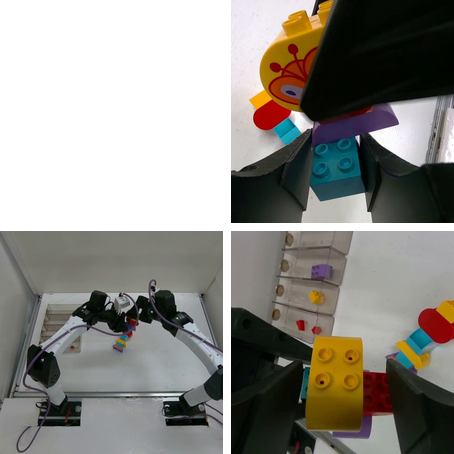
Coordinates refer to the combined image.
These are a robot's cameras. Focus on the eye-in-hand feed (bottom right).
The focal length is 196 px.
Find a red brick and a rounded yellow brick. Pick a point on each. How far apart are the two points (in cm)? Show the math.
Red brick: pixel (377, 393), depth ~ 13.8 cm
Rounded yellow brick: pixel (335, 386), depth ~ 11.2 cm
Difference in the image plane ~ 3.0 cm
Depth difference = 13.8 - 11.2 = 2.6 cm
Distance = sqrt(difference in the image plane**2 + depth difference**2) = sqrt(3.0**2 + 2.6**2) = 4.0 cm
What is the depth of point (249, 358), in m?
0.16
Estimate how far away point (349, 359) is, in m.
0.12
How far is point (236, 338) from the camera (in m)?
0.13
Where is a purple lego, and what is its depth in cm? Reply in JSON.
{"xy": [321, 270], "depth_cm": 49.3}
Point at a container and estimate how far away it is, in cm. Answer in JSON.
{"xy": [343, 240], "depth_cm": 47.4}
